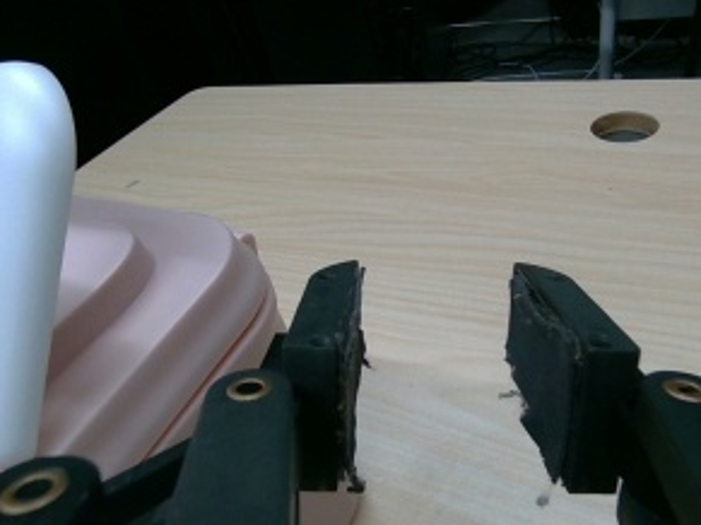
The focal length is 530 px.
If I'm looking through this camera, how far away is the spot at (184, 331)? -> 5.2 in
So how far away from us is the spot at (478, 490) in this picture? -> 8.6 in
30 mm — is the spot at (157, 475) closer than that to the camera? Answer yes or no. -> No
